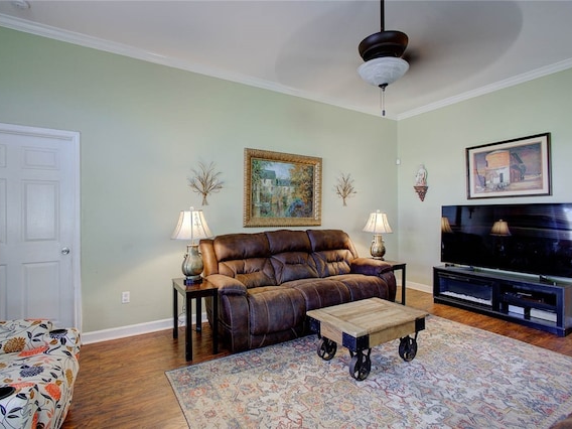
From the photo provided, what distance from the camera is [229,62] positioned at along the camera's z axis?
345 centimetres

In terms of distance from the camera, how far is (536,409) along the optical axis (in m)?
2.04

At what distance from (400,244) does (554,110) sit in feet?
8.84

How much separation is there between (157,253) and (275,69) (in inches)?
99.0

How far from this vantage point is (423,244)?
16.6 feet

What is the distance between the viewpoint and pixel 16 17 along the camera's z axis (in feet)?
8.53

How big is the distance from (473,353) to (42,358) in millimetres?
3286

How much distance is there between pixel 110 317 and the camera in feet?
9.99

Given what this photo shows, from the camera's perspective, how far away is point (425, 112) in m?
5.05

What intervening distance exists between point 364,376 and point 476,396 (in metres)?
0.75

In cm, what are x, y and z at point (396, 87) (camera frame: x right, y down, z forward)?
(148, -172, 420)

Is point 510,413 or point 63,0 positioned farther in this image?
point 63,0

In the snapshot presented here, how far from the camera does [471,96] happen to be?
14.5 feet

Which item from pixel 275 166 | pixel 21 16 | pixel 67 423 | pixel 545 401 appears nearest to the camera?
pixel 67 423

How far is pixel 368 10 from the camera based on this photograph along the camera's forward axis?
102 inches

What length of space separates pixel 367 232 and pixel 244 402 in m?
3.38

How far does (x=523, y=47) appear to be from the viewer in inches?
127

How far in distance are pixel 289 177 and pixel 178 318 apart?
224 centimetres

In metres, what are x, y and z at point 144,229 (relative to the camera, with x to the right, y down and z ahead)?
(-1.51, 0.16, 3.22)

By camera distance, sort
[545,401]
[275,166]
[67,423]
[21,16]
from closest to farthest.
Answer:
[67,423] < [545,401] < [21,16] < [275,166]

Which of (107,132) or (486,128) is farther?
(486,128)

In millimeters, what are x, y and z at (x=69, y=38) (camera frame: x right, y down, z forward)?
(-2061, -1675, 2851)

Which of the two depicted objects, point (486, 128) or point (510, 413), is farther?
point (486, 128)
